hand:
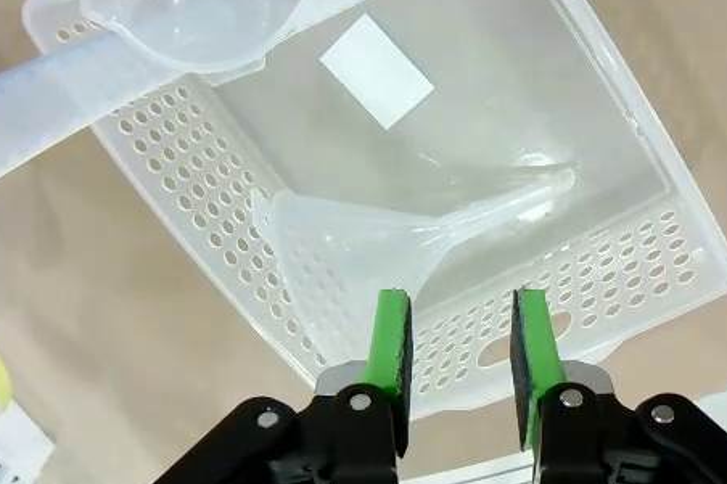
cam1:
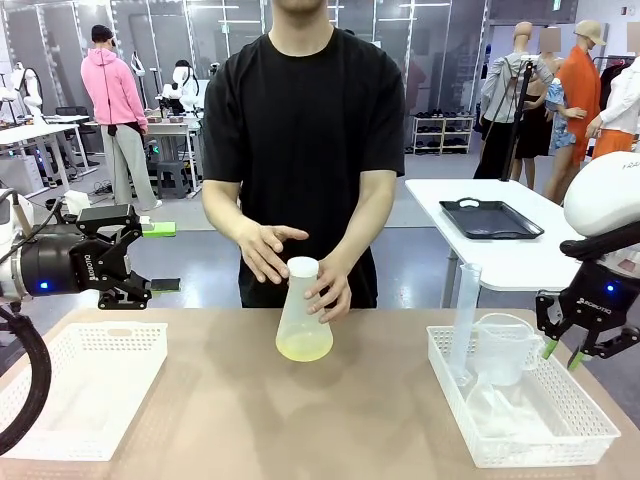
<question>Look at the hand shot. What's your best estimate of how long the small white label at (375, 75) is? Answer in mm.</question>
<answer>Best guess, 52mm.</answer>
